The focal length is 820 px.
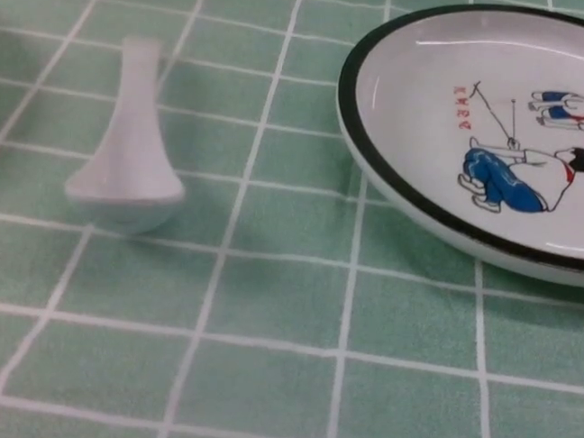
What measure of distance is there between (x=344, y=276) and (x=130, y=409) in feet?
0.288

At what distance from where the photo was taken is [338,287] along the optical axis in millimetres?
295

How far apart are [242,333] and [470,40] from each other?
21.0 cm

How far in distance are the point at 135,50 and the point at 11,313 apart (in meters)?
0.145

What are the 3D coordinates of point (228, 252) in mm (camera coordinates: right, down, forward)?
(-23, 12, 305)

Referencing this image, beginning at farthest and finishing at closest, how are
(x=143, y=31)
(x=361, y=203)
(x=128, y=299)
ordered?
(x=143, y=31) → (x=361, y=203) → (x=128, y=299)

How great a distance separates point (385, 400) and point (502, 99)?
18.0 centimetres

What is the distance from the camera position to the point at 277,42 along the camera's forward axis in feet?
1.352

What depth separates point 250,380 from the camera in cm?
26.4

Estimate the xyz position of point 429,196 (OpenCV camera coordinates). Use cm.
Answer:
(5.5, -0.9, 32.6)

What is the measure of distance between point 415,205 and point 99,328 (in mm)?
115

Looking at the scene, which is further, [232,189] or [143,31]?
[143,31]

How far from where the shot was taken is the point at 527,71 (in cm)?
39.9

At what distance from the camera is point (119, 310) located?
11.14 inches

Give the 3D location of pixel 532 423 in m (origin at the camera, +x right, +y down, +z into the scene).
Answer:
(0.077, 0.066, 0.257)

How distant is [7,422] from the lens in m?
0.250

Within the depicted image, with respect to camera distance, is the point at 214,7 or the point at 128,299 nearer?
the point at 128,299

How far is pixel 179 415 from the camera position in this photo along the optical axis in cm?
25.4

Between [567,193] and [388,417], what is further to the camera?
[567,193]

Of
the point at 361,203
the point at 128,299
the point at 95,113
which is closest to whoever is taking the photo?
the point at 128,299

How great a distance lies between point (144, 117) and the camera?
340mm

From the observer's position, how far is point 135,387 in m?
0.261

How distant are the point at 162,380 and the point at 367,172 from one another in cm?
10.9
